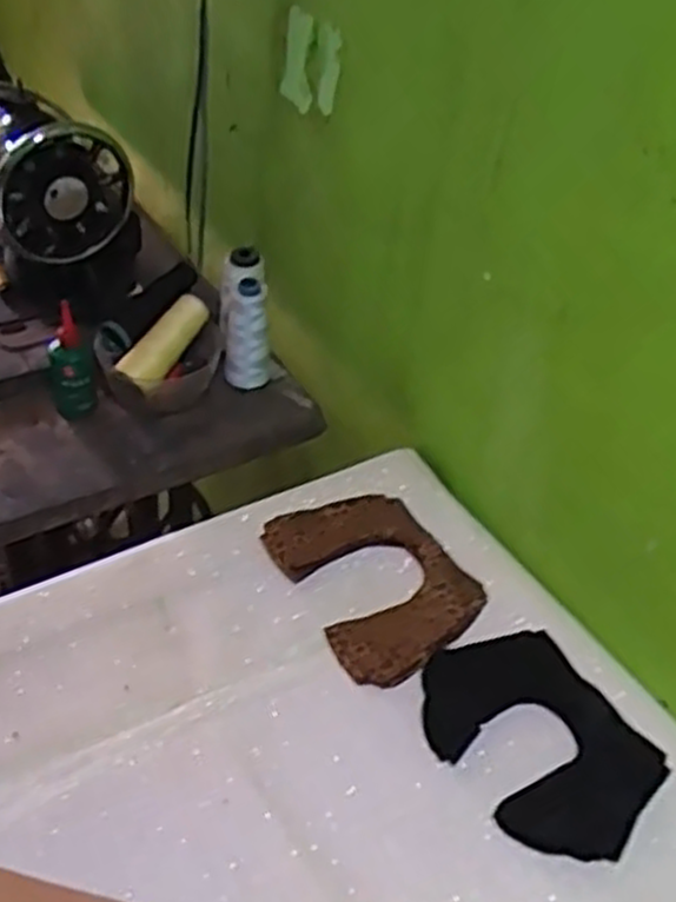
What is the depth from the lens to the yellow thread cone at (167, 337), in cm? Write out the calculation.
Edges: (204, 302), (130, 379)
Actual size parallel to the image plane ≈ 10.4 cm
Apparent size = √((204 − 130)² + (379 − 302)²) = 107 px
Focal length ≈ 940 px
Depth = focal length × actual size / apparent size = 940 × 10.4 / 107 = 91.4 cm
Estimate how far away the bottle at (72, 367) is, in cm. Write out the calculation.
Edges: (61, 301), (78, 419)
Actual size parallel to the image plane ≈ 11.4 cm
Apparent size = √((78 − 61)² + (419 − 301)²) = 119 px
Depth = focal length × actual size / apparent size = 940 × 11.4 / 119 = 90.1 cm
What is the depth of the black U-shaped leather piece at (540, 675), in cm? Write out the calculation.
Edges: (433, 656), (624, 848)
Actual size parallel to the image plane ≈ 18.7 cm
Apparent size = √((624 − 433)² + (848 − 656)²) = 271 px
Depth = focal length × actual size / apparent size = 940 × 18.7 / 271 = 64.9 cm
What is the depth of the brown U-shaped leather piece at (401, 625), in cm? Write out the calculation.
Edges: (280, 515), (409, 677)
Actual size parallel to the image plane ≈ 16.6 cm
Apparent size = √((409 − 280)² + (677 − 515)²) = 207 px
Depth = focal length × actual size / apparent size = 940 × 16.6 / 207 = 75.4 cm
